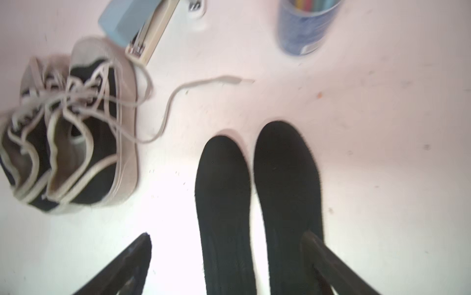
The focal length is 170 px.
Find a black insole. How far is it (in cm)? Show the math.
Location: (223, 177)
Endpoints: (198, 217), (249, 214)
Size in pixels = √((249 - 198)² + (217 - 214)²) = 51 px
Actual size ≈ 7.1 cm
Depth = focal length × actual size / size in pixels = 170 × 7.1 / 51 = 23.7 cm
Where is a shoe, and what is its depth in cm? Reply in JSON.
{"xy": [94, 159], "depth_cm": 20.3}
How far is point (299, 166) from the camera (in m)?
0.21
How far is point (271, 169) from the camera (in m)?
0.22
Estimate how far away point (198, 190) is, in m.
0.23
